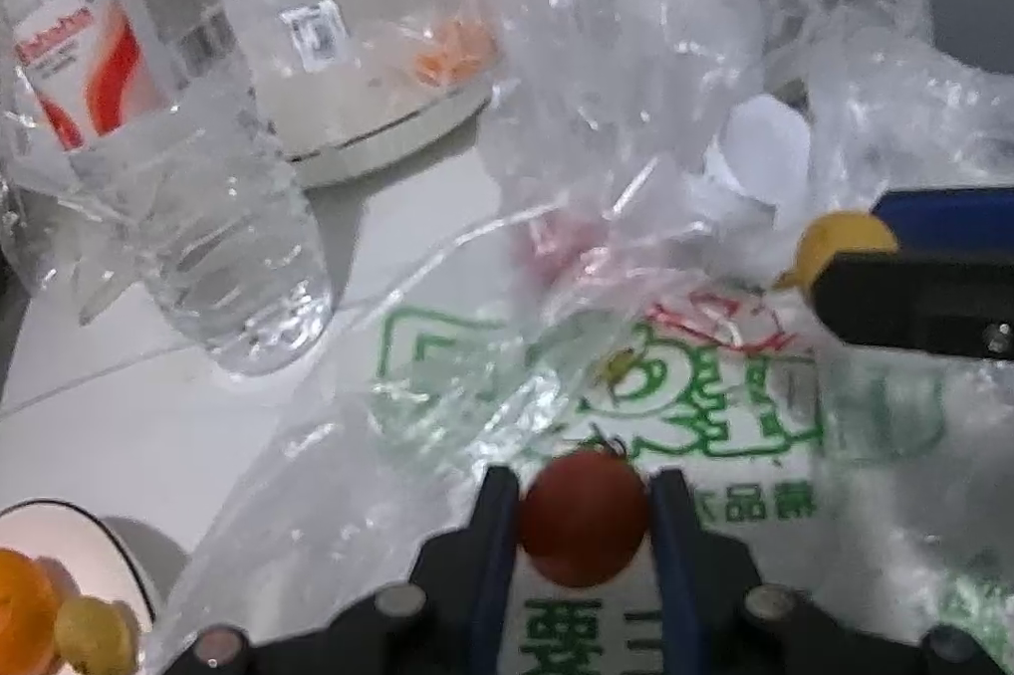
Give me the width of the small red tomato, please.
A. 1.6 cm
B. 2.7 cm
Answer: B
Order the small red tomato and the printed plastic bag by distance to the camera: which is closest?
A. the printed plastic bag
B. the small red tomato
Answer: B
